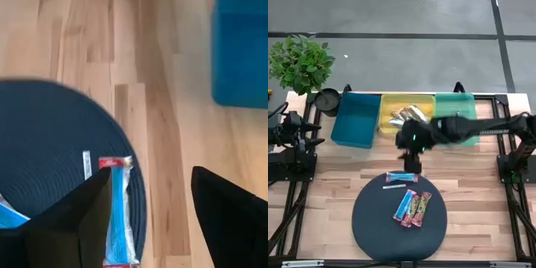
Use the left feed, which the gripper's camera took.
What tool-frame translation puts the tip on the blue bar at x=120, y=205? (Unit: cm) 2.0 to the left / 11.5 down / 13.2 forward
